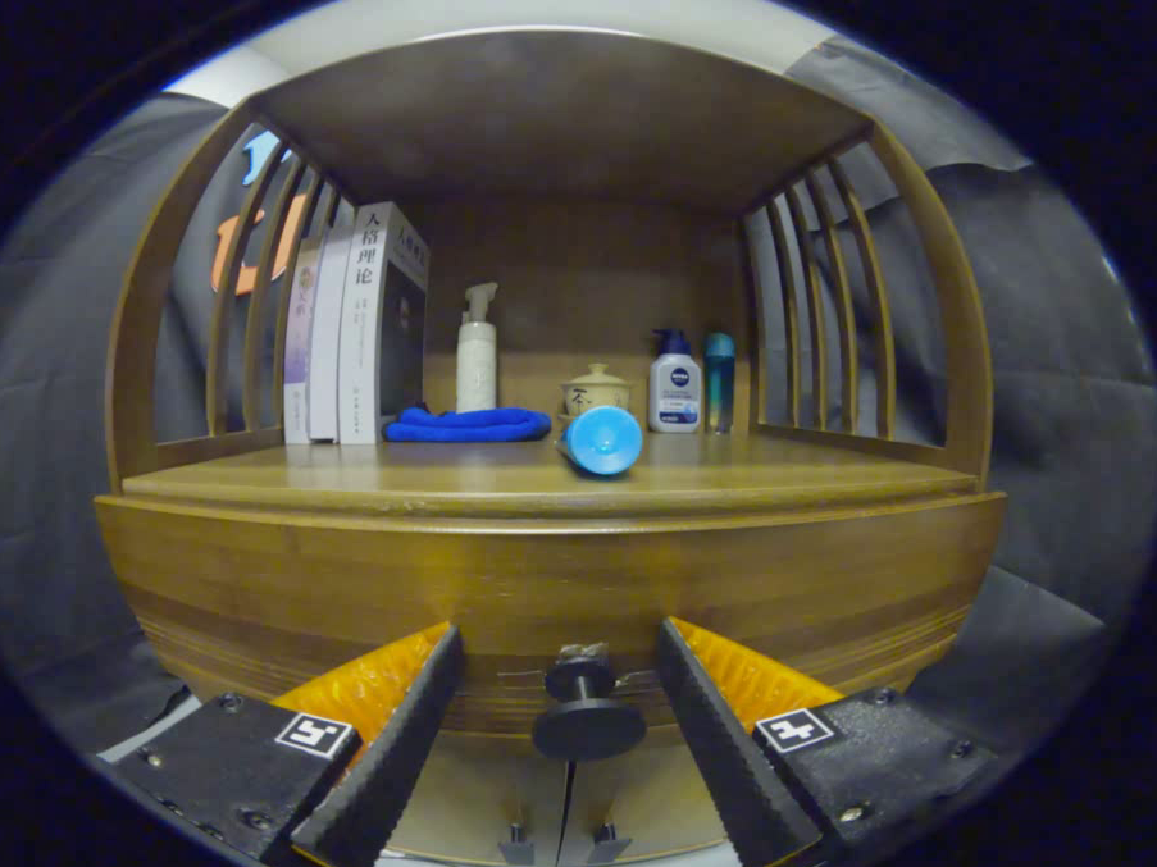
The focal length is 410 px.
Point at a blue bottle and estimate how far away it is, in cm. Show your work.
Position in the image: (601, 443)
Edges: (569, 423), (637, 456)
Span in the image = sqrt((637 - 569)^2 + (456 - 423)^2) = 76 px
True span: about 3.2 cm
Depth = focal length * true span / span in the image = 410 * 3.2 / 76 = 17.3 cm
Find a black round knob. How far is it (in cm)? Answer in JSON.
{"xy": [590, 728], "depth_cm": 9.8}
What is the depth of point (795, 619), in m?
0.14
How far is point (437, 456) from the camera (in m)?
0.25
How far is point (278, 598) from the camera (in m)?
0.13
